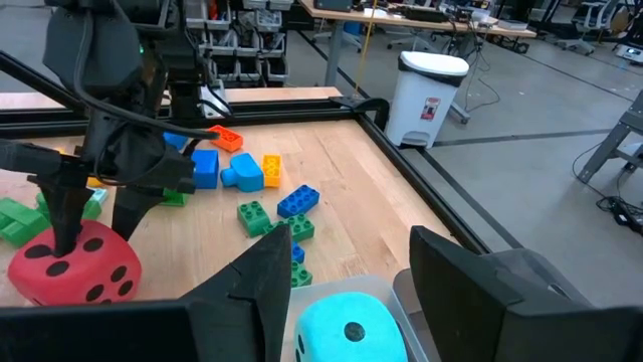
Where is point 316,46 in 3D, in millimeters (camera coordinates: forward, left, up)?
(3891, 70, 1639)

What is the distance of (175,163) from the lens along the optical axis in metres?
0.31

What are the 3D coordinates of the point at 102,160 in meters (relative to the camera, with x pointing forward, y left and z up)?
(0.294, 0.202, 0.021)

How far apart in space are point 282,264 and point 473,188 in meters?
2.22

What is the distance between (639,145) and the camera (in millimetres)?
2265

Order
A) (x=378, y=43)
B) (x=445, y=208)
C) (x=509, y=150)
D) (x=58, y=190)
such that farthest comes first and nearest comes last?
(x=378, y=43) → (x=509, y=150) → (x=445, y=208) → (x=58, y=190)

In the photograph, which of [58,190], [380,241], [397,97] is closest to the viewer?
[58,190]

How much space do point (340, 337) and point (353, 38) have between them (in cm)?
411.1

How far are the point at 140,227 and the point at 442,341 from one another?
440mm

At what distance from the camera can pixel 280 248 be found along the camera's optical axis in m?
0.09

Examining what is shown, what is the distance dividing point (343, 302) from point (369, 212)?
0.789ft

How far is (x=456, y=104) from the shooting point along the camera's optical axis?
3039 millimetres

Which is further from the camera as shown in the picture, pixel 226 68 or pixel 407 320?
pixel 226 68

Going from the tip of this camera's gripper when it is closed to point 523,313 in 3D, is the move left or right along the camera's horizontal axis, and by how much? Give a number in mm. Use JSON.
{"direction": "right", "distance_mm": 24}

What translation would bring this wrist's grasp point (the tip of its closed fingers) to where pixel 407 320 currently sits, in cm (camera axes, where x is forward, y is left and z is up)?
(17.0, -6.3, -10.0)

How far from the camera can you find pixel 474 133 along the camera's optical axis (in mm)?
2695

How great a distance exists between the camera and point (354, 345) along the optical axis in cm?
25.2

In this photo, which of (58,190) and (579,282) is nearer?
(58,190)

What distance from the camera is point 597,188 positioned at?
225.7cm

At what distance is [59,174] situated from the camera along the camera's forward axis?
10.74 inches

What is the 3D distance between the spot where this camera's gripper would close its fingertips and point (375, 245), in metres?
0.36

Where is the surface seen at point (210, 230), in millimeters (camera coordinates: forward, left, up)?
(440, 153, -65)

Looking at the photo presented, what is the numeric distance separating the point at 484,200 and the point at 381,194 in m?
1.70

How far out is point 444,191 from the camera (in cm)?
200.0

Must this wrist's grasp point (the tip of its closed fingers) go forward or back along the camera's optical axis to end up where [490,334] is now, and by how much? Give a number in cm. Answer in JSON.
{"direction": "back", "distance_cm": 4.6}

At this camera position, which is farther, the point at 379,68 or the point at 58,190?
the point at 379,68

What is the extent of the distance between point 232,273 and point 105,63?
25.2cm
